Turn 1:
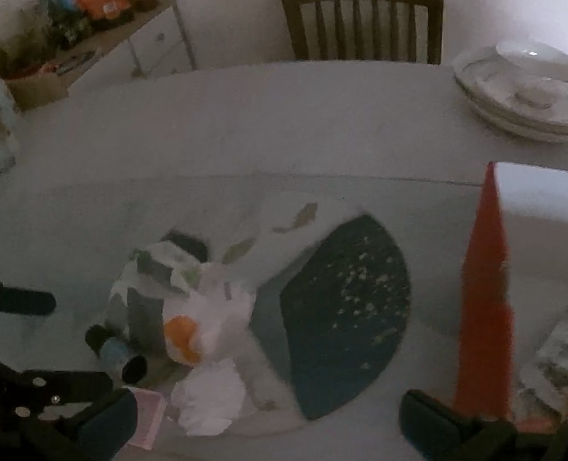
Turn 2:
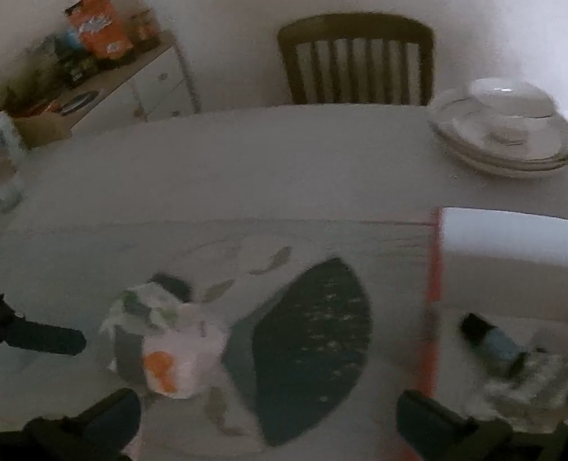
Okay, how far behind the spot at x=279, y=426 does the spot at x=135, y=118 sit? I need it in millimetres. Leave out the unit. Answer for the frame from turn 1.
329
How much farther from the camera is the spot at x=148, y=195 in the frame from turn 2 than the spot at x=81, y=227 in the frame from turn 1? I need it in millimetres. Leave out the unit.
158
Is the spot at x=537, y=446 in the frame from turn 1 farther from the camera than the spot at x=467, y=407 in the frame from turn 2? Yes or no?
no
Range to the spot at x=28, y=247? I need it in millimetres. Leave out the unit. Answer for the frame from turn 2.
523
